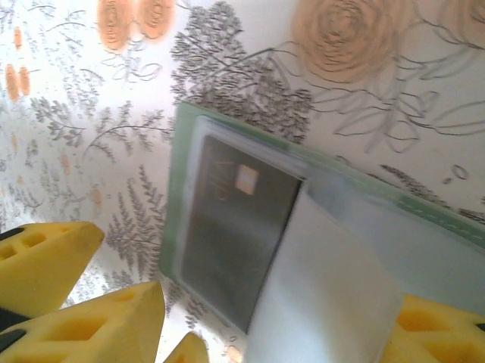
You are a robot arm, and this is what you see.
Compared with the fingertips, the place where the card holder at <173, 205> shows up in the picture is higher.
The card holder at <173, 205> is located 0.081 metres from the end effector's fingertips.
